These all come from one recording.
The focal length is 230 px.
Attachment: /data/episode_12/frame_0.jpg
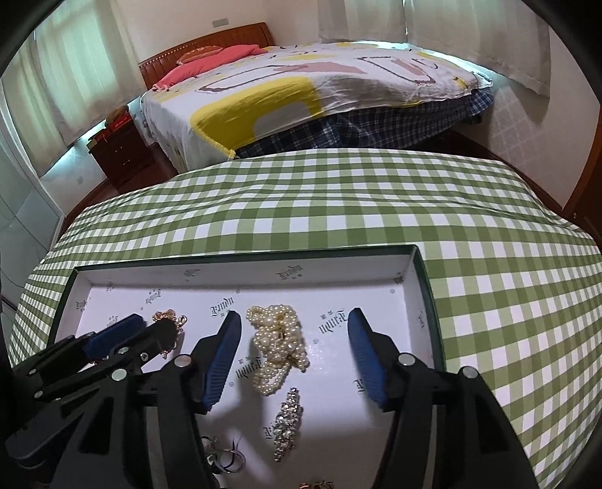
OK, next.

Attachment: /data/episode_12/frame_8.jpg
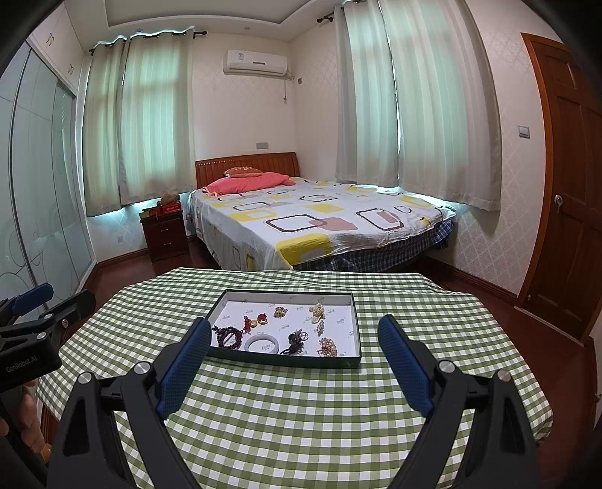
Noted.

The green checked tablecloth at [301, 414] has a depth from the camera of 30 cm.
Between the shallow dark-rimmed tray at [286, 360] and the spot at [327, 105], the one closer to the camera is the shallow dark-rimmed tray at [286, 360].
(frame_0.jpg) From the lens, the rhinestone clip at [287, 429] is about 10 cm away.
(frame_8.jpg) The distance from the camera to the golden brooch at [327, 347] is 43 cm.
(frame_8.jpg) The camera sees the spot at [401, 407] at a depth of 29 cm.
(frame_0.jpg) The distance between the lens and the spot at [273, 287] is 16 cm.
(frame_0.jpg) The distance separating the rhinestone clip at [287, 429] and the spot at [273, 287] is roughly 9 cm.
